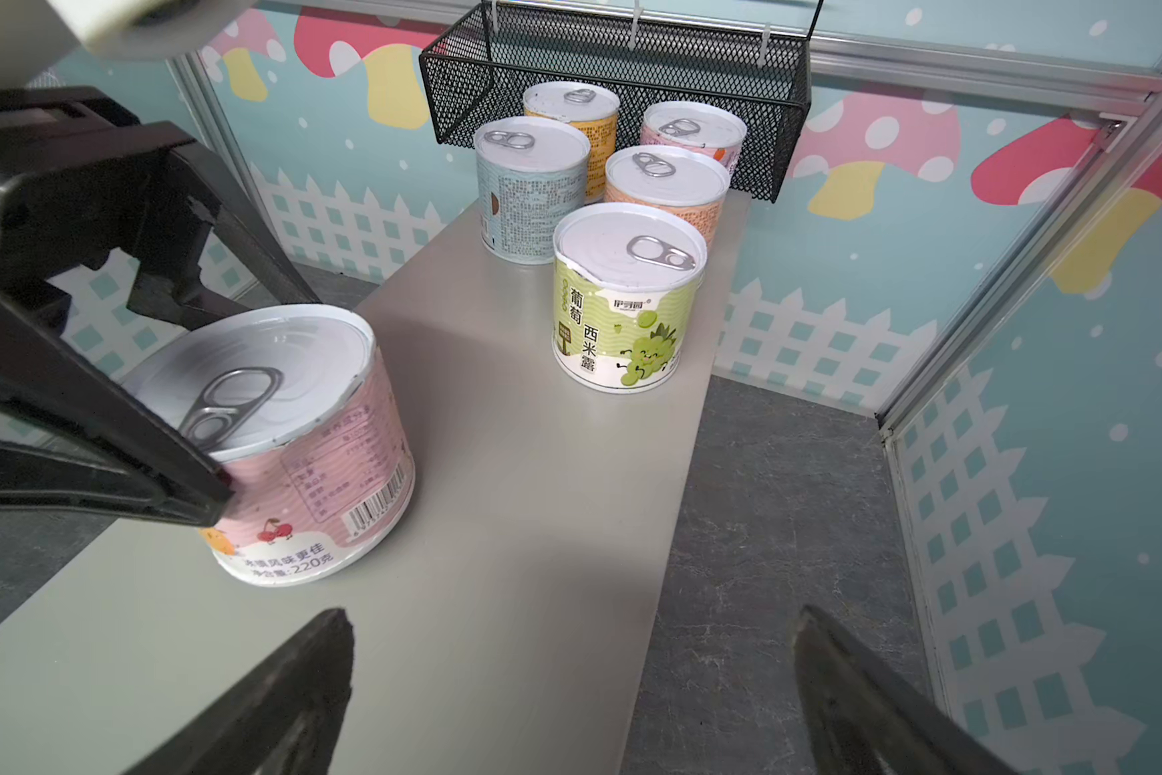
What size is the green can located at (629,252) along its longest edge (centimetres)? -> 9.5 cm.
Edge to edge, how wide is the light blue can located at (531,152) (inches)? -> 2.7 in.
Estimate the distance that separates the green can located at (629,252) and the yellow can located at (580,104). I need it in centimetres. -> 19.1 cm.
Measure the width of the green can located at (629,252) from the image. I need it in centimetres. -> 6.7 cm.
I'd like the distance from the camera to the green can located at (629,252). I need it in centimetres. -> 21.5 cm.
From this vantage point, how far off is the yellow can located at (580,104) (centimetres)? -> 34.3 cm.
